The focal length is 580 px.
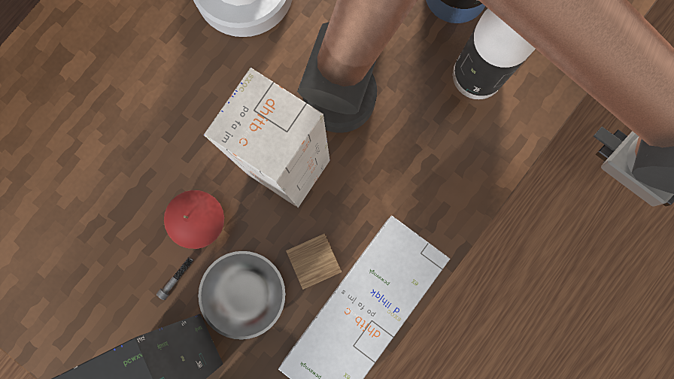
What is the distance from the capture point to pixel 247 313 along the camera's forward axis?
0.66 meters

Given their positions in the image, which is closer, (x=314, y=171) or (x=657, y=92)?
(x=657, y=92)

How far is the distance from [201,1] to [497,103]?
36.3 centimetres

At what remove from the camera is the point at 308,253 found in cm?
62.3

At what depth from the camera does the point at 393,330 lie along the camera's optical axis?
1.926ft

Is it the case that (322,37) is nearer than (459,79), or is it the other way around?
(322,37)

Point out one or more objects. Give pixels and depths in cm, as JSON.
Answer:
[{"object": "bolt", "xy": [174, 280], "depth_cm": 65.6}, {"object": "box", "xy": [272, 137], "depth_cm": 46.3}, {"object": "bottle", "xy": [489, 57], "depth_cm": 56.4}, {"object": "bowl", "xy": [241, 295], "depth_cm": 65.9}]

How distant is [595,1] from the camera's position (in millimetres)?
298

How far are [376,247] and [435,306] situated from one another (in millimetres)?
911

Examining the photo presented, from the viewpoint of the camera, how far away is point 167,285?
655 mm

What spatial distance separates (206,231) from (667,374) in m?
1.31

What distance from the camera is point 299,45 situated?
0.70m

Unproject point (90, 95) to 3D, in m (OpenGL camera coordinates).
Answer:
(-0.294, 0.112, -0.694)

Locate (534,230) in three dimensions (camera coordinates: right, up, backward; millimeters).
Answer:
(500, -104, -1474)

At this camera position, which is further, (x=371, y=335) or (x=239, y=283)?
(x=239, y=283)

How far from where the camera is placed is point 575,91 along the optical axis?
2.254 ft

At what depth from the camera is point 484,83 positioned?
628 millimetres

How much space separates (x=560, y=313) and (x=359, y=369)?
3.359 ft
